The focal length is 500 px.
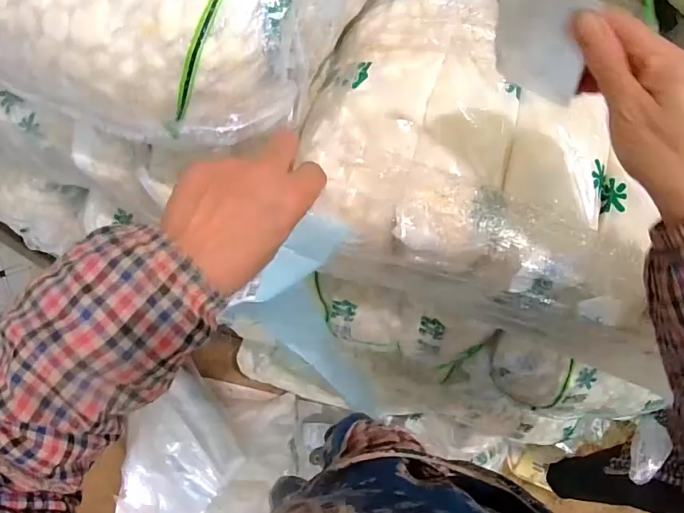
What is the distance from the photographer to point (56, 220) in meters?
0.591

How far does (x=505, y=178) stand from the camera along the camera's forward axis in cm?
34.4

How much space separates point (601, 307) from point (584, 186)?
0.092m

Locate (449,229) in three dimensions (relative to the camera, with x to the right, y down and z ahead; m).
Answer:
(0.074, -0.019, 0.336)

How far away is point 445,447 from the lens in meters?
1.088

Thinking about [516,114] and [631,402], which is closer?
[516,114]

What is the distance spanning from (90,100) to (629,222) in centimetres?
38.8

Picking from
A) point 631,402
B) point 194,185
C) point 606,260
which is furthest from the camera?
point 631,402

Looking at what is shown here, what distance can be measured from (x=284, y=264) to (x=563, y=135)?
0.758ft

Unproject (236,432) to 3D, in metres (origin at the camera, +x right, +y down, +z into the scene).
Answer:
(-0.254, 0.417, 1.104)

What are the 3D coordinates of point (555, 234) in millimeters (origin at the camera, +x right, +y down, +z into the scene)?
(154, -17, 335)

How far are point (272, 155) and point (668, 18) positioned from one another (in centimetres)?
53.1

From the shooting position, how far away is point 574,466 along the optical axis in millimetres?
951

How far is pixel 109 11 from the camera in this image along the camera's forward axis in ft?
0.754

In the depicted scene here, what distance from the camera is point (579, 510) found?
109.4 cm

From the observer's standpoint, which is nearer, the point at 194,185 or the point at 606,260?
the point at 194,185

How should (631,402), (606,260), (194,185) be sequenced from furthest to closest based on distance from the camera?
(631,402), (606,260), (194,185)

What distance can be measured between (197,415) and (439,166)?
99.6 centimetres

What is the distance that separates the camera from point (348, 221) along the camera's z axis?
13.74 inches

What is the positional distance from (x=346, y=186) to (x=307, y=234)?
43 millimetres

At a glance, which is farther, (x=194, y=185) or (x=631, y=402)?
(x=631, y=402)

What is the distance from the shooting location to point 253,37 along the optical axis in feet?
0.790

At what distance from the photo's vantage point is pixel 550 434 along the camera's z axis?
2.761 ft
